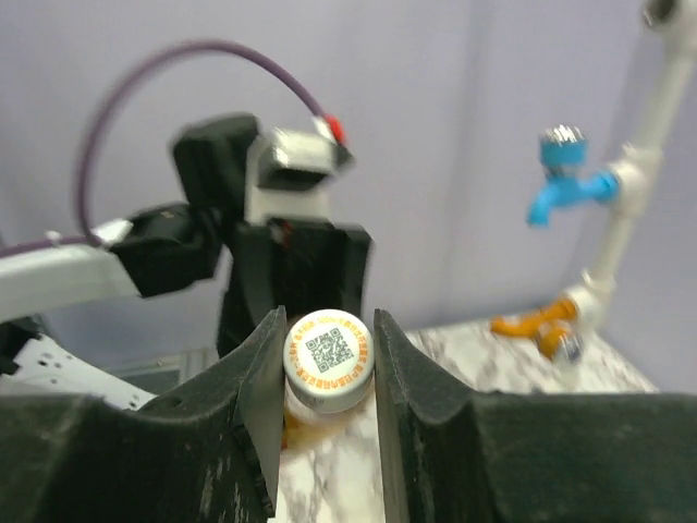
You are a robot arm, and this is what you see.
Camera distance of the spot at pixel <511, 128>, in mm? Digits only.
729
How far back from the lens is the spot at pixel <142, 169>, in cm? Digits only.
62.1
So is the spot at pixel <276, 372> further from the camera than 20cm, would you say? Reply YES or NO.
NO
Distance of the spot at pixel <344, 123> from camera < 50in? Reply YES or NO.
YES
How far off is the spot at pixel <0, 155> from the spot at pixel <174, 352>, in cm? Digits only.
42.9
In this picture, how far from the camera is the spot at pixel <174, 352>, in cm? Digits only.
82.5
